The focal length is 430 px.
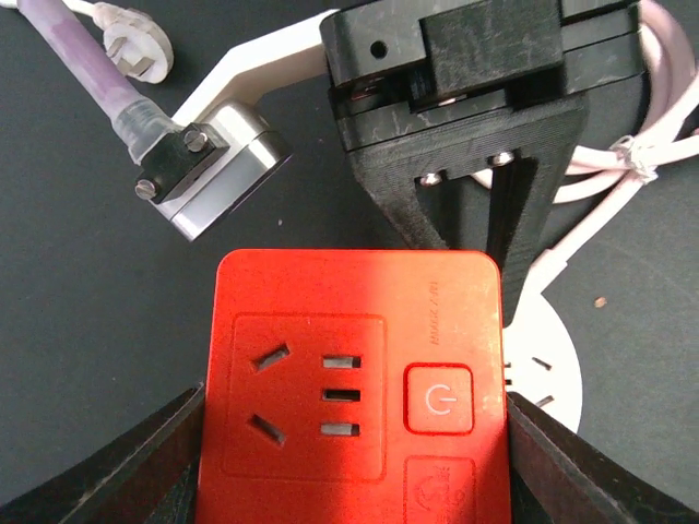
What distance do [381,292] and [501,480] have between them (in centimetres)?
4.1

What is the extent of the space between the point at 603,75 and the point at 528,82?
0.68 inches

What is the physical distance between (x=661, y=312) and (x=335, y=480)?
16.1 cm

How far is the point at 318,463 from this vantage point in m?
0.08

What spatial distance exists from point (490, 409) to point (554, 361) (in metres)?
0.09

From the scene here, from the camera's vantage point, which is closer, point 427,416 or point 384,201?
point 427,416

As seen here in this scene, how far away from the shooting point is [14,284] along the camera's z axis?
0.847 feet

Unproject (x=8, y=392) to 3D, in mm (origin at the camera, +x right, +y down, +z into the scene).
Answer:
(-202, 75, 250)

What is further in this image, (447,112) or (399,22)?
(447,112)

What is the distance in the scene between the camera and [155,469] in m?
0.07

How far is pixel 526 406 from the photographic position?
0.276 feet

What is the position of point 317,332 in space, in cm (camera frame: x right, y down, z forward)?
(-0.7, 1.3, 8.4)

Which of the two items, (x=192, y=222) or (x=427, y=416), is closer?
(x=427, y=416)

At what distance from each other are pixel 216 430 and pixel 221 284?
0.03m

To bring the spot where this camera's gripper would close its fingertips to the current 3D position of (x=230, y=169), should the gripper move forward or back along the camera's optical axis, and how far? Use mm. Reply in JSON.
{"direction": "forward", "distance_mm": 21}

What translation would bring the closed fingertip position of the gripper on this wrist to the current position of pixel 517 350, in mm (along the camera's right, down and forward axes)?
(61, -1, 62)

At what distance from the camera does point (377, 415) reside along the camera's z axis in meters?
0.08

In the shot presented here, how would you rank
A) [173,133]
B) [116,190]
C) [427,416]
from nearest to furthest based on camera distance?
[427,416], [173,133], [116,190]

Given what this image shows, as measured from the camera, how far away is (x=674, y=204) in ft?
0.58

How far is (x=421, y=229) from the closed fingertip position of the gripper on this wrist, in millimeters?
59

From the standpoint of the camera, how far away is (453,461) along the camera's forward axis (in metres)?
0.08

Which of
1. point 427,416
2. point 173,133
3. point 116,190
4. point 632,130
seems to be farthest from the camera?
point 116,190

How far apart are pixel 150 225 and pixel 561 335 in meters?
0.21

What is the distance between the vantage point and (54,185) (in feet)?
0.85

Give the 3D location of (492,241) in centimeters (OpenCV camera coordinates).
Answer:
(4.9, -0.8, 14.9)

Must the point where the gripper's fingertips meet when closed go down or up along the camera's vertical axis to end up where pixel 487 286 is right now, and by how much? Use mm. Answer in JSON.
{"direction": "up", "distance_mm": 29}

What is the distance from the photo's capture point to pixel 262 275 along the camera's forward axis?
3.43 inches
